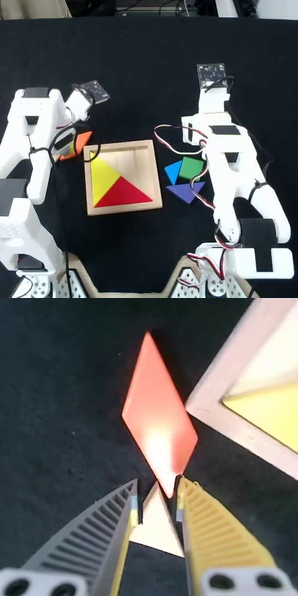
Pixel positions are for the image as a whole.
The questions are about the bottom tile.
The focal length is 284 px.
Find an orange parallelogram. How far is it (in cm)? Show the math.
Location: (157, 423)
Edge pixels: (129, 428), (182, 403)
Apparent size = sqrt((182 - 129)^2 + (428 - 403)^2) = 59 px
Actual size: about 2.6 cm
Depth = focal length * actual size / apparent size = 284 * 2.6 / 59 = 12.5 cm
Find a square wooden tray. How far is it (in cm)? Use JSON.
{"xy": [263, 439], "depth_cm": 12.6}
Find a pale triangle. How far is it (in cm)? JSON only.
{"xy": [155, 527], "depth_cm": 14.9}
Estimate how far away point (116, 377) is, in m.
0.12
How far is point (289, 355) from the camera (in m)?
0.11
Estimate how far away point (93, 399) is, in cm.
12.5
